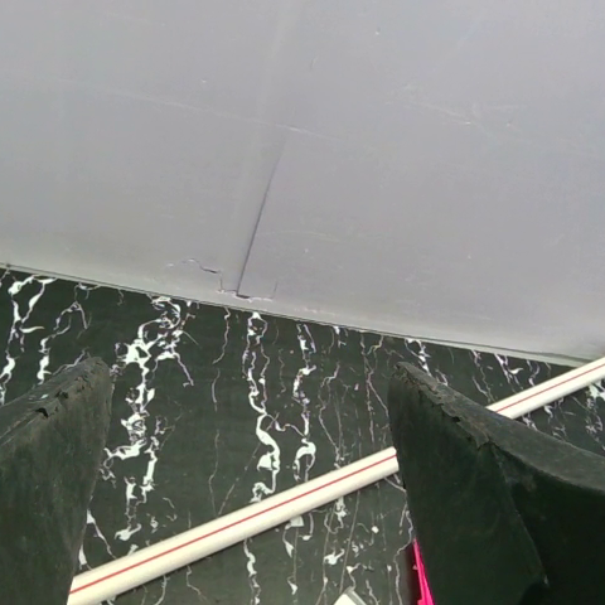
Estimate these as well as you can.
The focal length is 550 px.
[request] gripper has to go right for the pipe at column 107, row 580?
(A) Yes (B) No
[reply] (B) No
